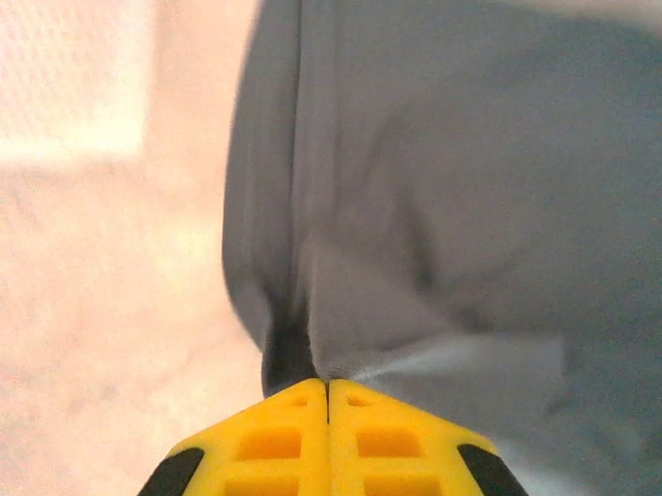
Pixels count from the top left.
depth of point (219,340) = 10.9in
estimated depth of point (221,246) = 11.2in
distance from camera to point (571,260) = 11.3in
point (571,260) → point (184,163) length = 11.2in
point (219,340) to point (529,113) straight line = 11.0in
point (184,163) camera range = 11.5in
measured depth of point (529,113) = 11.8in
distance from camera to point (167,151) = 11.5in
